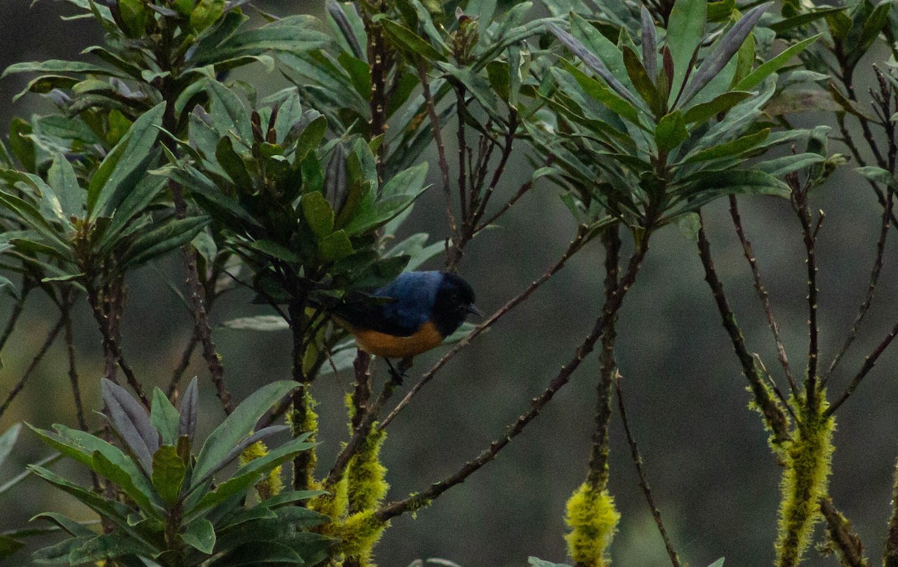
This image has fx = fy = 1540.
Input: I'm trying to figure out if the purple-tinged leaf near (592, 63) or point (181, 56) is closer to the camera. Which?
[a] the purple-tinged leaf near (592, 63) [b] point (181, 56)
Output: [a] the purple-tinged leaf near (592, 63)
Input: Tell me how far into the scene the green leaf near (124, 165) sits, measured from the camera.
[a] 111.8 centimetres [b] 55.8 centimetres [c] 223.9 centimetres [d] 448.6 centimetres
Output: [a] 111.8 centimetres
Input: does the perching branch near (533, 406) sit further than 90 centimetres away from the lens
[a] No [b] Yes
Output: [b] Yes
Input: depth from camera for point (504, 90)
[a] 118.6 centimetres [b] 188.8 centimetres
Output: [a] 118.6 centimetres
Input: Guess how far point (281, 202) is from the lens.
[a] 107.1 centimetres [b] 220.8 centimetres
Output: [a] 107.1 centimetres
